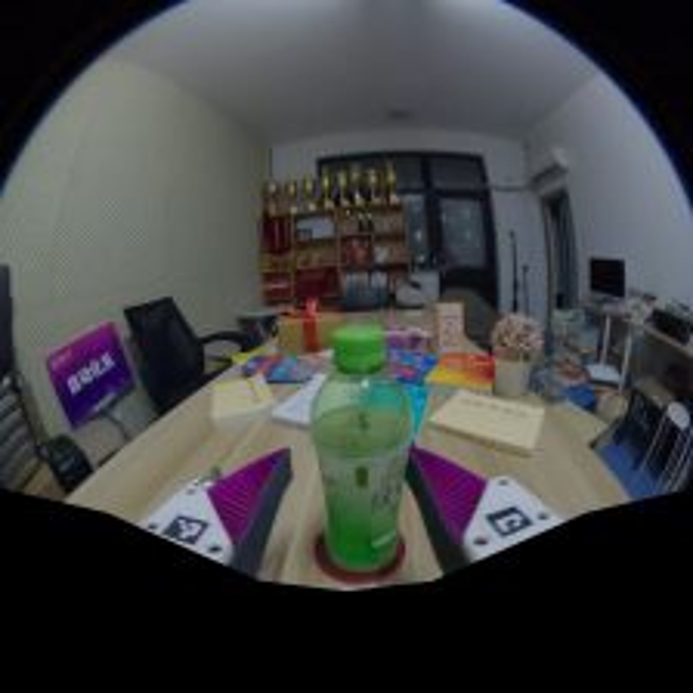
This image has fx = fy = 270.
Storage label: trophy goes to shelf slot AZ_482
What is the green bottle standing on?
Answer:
A dark red coaster
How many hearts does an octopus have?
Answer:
Three hearts
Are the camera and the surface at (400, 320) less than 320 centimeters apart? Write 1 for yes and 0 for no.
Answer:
1
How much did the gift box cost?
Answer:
The photo can't show what the gift box cost.
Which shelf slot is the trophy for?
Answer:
Shelf slot AZ_482
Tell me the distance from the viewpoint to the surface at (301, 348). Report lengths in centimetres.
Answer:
84
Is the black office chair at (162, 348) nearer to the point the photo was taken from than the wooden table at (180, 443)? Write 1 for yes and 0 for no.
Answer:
0
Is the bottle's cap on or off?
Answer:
The bottle's cap is on.
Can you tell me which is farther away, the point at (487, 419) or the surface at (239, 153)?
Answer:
surface at (239, 153)
